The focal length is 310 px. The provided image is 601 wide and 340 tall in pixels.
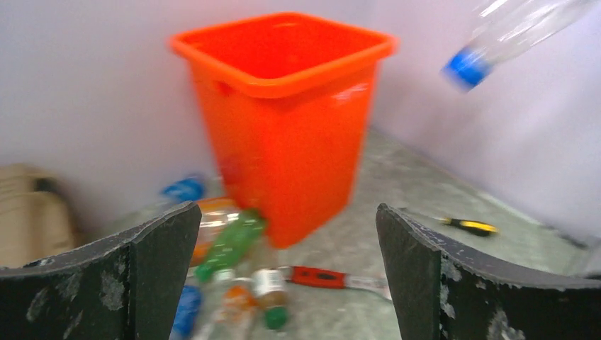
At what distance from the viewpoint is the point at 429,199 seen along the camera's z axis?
74.8cm

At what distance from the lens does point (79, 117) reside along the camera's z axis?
568 mm

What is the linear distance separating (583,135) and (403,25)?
476mm

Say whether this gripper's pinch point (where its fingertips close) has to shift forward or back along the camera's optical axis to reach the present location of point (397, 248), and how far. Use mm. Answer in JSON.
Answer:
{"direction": "back", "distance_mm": 32}

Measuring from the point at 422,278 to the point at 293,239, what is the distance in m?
0.551

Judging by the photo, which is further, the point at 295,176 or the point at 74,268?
the point at 295,176

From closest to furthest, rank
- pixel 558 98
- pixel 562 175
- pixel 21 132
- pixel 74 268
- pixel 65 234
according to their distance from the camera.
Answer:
1. pixel 74 268
2. pixel 65 234
3. pixel 21 132
4. pixel 558 98
5. pixel 562 175

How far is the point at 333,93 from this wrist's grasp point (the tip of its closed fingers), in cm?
34.7

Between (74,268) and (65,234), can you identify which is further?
(65,234)

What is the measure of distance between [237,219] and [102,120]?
0.332 m

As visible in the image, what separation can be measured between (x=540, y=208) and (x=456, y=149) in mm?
235

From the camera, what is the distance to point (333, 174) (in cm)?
60.0

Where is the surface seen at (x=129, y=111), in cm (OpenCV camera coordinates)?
(-34.7, -12.3, 61.8)

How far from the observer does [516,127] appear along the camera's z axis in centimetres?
68.7

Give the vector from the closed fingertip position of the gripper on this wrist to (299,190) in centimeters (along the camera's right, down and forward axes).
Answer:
(0.6, 1.6, 39.5)

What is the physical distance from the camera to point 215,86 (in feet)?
1.560

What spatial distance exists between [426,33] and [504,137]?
1.048 ft

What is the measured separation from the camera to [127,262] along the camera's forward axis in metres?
0.087

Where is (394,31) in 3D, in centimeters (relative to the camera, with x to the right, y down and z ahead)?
(26.1, -38.8, 83.9)

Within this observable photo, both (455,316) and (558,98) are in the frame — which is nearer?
(455,316)

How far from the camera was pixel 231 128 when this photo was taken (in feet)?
1.683

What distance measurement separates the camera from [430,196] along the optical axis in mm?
757

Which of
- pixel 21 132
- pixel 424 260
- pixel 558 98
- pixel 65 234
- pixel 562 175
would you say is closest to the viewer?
pixel 424 260

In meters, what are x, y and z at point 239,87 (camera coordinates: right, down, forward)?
(-0.077, -0.108, 0.392)

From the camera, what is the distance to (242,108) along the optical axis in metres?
0.444

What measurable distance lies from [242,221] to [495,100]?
628 mm

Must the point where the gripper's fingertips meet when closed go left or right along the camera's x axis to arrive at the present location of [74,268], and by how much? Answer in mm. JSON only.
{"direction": "left", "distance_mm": 45}
